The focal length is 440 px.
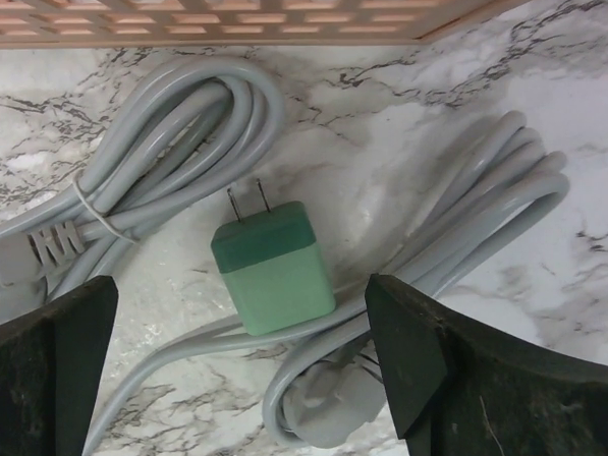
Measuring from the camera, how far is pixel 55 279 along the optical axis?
16.8cm

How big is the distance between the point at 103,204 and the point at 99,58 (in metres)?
0.06

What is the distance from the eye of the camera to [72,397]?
10.7 cm

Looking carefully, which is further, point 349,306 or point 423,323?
point 349,306

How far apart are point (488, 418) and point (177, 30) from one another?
15.0cm

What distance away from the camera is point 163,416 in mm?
220

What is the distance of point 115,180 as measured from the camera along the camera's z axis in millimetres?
165

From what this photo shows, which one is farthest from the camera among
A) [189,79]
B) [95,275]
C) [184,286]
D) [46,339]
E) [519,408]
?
[184,286]

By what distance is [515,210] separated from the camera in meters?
0.16

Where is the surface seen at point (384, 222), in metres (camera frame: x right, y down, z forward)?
(0.035, -0.002, 0.202)

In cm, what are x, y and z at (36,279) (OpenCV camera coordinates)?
(-10.3, 2.0, 16.0)

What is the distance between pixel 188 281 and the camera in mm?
202

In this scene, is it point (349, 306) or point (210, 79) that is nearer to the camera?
point (210, 79)

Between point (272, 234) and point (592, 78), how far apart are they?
14.7 cm

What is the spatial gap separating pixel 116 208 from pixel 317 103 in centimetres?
9.4

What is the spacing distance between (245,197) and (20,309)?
0.334ft

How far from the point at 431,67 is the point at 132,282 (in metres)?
0.16

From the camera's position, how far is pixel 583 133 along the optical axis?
0.648 feet

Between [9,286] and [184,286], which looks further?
[184,286]

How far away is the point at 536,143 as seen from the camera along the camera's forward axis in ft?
0.55

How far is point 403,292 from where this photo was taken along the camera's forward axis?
0.413 ft

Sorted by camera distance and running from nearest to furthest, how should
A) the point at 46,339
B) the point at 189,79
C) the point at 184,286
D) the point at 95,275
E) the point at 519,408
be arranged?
the point at 519,408 → the point at 46,339 → the point at 189,79 → the point at 95,275 → the point at 184,286

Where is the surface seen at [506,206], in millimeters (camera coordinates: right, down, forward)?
(69, -7, 157)
